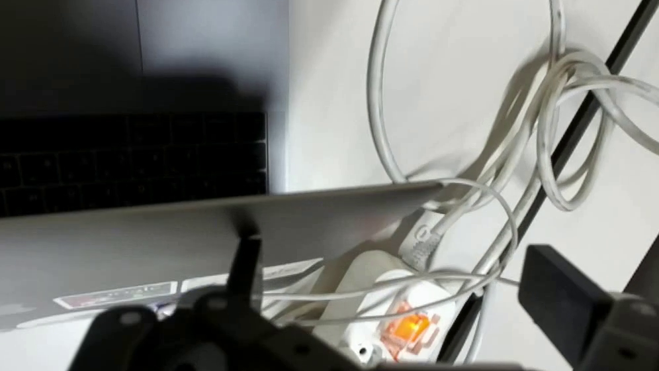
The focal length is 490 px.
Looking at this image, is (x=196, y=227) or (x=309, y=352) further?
(x=196, y=227)

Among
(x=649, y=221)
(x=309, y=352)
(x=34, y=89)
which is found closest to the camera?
(x=309, y=352)

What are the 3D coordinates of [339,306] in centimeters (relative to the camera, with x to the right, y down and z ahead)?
(0.7, 8.4, 33.3)

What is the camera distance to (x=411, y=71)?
338mm

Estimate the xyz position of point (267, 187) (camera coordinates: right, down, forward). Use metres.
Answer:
(-0.040, 0.002, 0.313)

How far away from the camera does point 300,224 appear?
0.158m

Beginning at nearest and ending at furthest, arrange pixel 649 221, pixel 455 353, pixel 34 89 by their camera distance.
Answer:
1. pixel 34 89
2. pixel 455 353
3. pixel 649 221

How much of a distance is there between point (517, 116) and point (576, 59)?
2.18 inches

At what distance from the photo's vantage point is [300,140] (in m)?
0.320

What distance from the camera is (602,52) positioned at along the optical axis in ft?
1.300

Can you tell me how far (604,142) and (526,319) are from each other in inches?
6.62

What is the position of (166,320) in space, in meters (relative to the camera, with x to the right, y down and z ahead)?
(-0.039, 0.032, 0.112)

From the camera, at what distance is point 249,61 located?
0.944 ft

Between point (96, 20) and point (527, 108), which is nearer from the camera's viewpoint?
point (96, 20)

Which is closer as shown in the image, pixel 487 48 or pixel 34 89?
pixel 34 89

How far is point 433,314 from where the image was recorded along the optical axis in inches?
13.28

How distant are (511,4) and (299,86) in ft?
0.542

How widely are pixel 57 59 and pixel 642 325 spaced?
0.889ft

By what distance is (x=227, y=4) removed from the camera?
0.901 ft

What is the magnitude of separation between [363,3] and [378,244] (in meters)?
0.167

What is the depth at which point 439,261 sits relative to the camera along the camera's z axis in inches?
15.03

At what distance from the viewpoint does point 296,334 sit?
94 millimetres

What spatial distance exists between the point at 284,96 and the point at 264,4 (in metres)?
0.053
